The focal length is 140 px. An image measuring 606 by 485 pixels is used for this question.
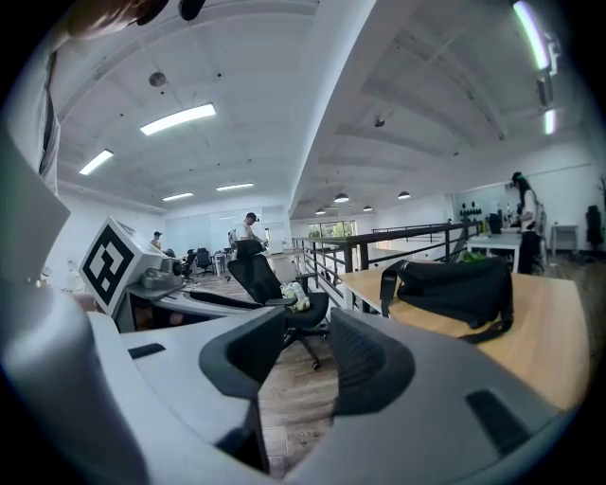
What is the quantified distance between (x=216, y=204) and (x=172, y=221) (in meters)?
2.04

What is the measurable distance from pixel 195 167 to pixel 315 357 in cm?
556.3

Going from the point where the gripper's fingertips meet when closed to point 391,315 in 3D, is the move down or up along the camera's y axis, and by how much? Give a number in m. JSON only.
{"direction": "down", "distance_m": 0.238}

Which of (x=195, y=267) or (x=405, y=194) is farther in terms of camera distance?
(x=405, y=194)

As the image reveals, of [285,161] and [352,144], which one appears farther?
[285,161]

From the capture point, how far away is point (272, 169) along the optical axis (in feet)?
15.78

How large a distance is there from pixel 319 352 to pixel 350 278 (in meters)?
0.79

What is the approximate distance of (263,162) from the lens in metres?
4.36

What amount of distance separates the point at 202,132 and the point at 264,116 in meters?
1.50

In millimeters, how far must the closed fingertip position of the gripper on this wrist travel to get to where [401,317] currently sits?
512

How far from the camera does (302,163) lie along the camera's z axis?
2244 mm

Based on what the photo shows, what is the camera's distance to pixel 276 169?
4.84 m

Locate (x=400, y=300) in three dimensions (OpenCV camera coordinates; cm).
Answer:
(39.2, 25.7, 49.5)

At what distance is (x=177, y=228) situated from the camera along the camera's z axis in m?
4.62

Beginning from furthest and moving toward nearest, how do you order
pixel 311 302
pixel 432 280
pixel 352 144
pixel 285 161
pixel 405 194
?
pixel 405 194 → pixel 285 161 → pixel 352 144 → pixel 311 302 → pixel 432 280

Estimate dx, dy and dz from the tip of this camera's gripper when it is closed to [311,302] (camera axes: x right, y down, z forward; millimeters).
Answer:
(75, 515, 1086)

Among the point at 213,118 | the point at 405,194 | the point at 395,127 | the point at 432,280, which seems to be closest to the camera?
the point at 432,280

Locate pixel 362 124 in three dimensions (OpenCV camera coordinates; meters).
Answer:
(1.466, -2.877, 2.923)

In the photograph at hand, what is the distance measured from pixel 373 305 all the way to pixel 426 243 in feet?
21.58

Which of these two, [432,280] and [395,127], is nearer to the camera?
[432,280]

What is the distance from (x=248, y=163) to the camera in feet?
13.89

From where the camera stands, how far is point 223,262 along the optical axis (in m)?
4.74

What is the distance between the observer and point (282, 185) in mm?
5564

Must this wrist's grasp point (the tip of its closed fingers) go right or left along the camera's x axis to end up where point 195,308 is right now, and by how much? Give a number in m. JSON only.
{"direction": "left", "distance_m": 0.092}

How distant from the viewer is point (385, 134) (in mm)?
3216

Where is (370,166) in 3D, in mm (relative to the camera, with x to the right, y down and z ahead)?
(2637, -2854, 5050)

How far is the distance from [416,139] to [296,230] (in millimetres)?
5791
